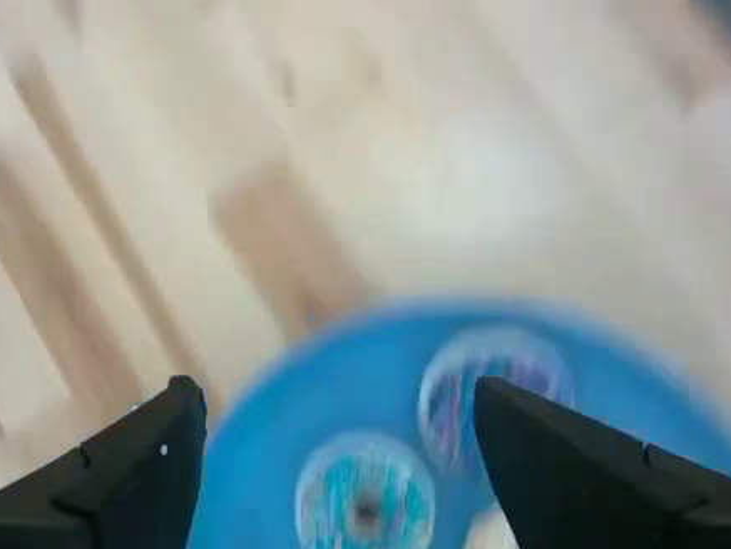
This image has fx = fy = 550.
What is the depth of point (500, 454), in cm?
9.5
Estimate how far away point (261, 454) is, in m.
0.188
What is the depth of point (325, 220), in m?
0.214
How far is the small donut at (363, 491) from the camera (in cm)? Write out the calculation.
Real size ≈ 4.8 cm
Edge pixels: (295, 510), (434, 510)
Size in pixels = 434 - 295 = 139 px
Depth = focal length × real size / size in pixels = 550 × 4.8 / 139 = 19.0 cm
